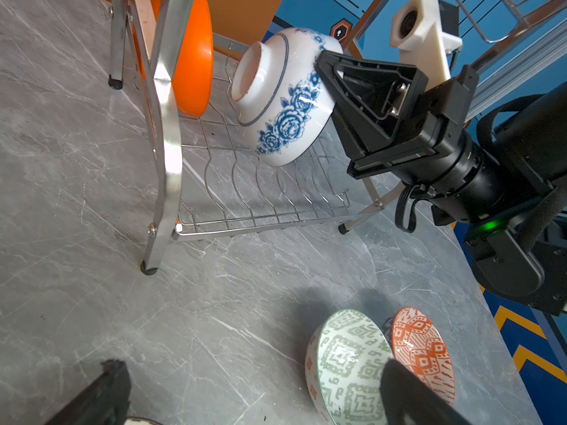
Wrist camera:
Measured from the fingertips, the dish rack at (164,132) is 129 millimetres away.
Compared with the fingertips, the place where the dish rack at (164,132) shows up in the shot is higher.
